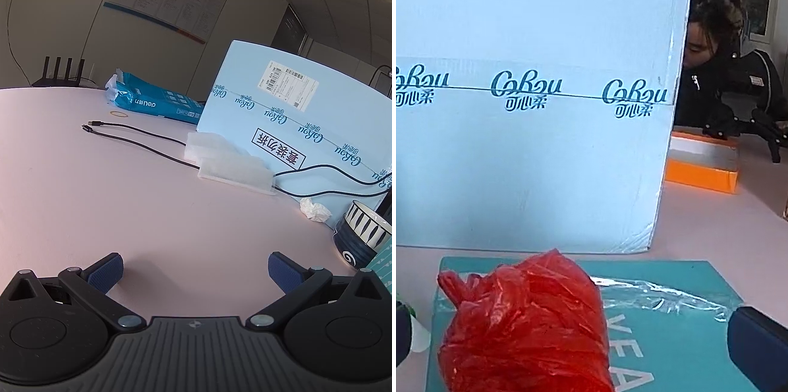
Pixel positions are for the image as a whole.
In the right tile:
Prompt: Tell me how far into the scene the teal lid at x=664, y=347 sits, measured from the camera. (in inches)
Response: Close to 9.5 in.

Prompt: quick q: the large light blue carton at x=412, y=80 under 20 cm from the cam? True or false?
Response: False.

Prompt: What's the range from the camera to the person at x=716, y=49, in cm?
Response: Around 90.3 cm.

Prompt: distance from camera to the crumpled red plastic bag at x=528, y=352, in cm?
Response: Maybe 14.6 cm.

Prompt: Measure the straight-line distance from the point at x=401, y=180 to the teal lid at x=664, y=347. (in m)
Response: 0.228 m

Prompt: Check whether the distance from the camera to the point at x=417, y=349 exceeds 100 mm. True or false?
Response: True.

